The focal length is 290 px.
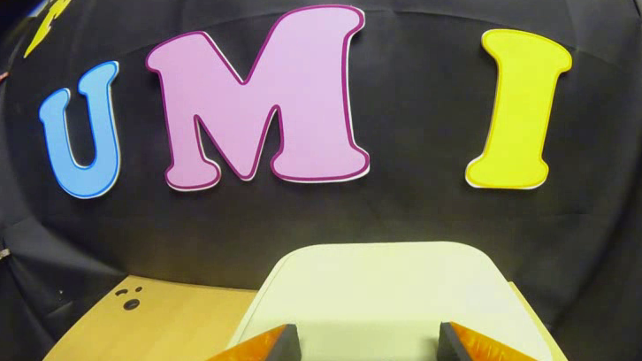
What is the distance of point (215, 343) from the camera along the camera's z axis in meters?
0.460

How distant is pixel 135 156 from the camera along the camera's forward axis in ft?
1.492

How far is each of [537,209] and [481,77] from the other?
286 mm

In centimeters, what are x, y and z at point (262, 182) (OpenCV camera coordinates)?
(-9.5, 0.2, 45.2)

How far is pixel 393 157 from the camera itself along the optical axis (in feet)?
1.334

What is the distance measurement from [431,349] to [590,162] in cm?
49.4

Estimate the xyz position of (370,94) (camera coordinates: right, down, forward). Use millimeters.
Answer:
(63, -137, 373)

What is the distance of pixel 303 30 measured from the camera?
345 mm

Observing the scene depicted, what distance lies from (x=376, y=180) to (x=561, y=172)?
0.334 metres

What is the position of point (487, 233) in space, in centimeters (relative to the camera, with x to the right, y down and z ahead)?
(29.7, 10.1, 43.8)

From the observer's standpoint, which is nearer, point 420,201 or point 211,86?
point 211,86

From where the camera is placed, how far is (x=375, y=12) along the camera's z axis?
324mm

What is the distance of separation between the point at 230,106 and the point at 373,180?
0.832 ft

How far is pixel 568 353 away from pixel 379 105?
825 mm

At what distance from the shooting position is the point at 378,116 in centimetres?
38.5

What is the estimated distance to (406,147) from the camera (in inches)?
15.64

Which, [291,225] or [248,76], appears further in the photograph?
[291,225]

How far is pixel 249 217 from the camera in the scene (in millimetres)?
490

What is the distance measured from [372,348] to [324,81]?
355 millimetres

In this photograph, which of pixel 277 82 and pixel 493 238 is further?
pixel 493 238

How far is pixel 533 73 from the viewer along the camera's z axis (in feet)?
1.006
